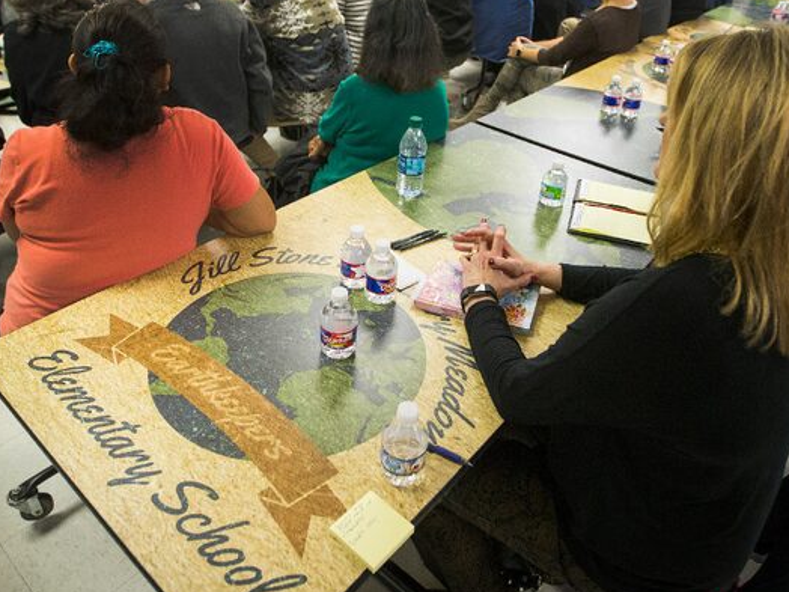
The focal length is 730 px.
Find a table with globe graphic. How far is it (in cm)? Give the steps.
Location: (261, 386)
Endpoints: (92, 506), (616, 175)
Apparent size = √((616 - 92)² + (506 - 175)²) = 620 px
True size ≈ 92.6 cm
Distance = focal length × true size / apparent size = 730 × 92.6 / 620 = 109.0 cm
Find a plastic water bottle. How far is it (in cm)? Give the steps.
Location: (404, 446)
Endpoints: (401, 487), (407, 401)
Apparent size = √((407 - 401)² + (487 - 401)²) = 86 px
True size ≈ 11.8 cm
Distance = focal length × true size / apparent size = 730 × 11.8 / 86 = 100.2 cm
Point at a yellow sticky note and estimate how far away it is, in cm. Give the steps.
Location: (372, 530)
Endpoints: (339, 518), (404, 541)
Apparent size = √((404 - 339)² + (541 - 518)²) = 69 px
True size ≈ 8.6 cm
Distance = focal length × true size / apparent size = 730 × 8.6 / 69 = 91.0 cm
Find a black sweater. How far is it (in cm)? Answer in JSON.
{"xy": [652, 425], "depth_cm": 91.5}
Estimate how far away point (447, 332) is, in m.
1.259
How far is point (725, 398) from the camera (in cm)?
87.6
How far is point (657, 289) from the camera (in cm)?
88.1
